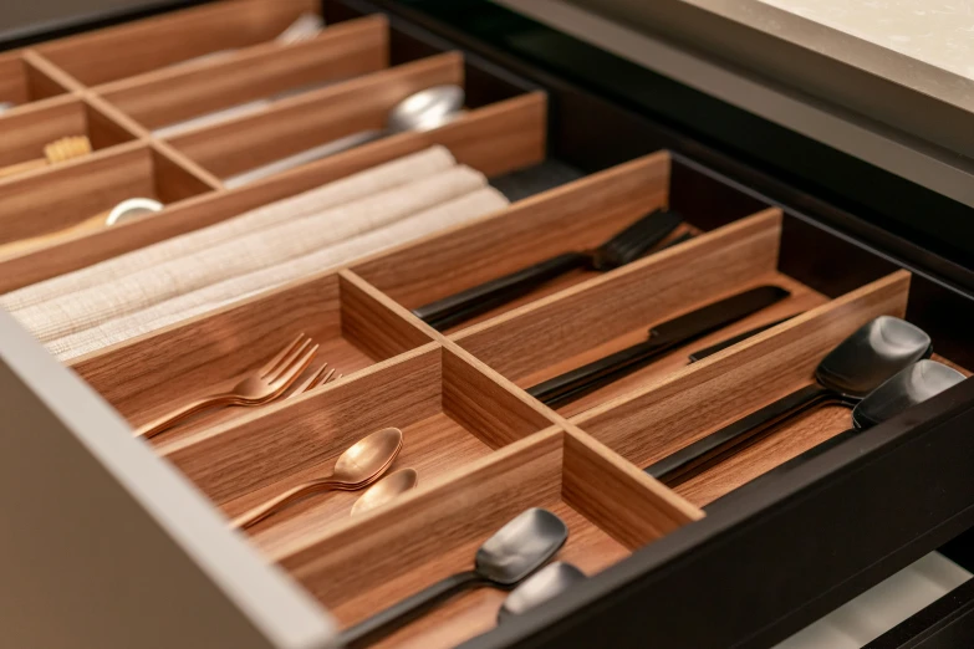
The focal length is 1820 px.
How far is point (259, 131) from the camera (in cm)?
120.4
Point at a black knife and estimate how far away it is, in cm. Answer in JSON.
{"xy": [657, 343], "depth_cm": 101.7}
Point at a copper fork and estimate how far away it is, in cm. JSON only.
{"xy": [246, 387], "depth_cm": 98.2}
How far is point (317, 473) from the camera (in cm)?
93.4
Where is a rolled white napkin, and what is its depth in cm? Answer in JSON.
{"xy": [241, 256], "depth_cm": 105.4}
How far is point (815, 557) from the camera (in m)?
0.887
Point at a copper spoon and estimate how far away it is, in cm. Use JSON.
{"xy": [341, 476], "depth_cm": 92.0}
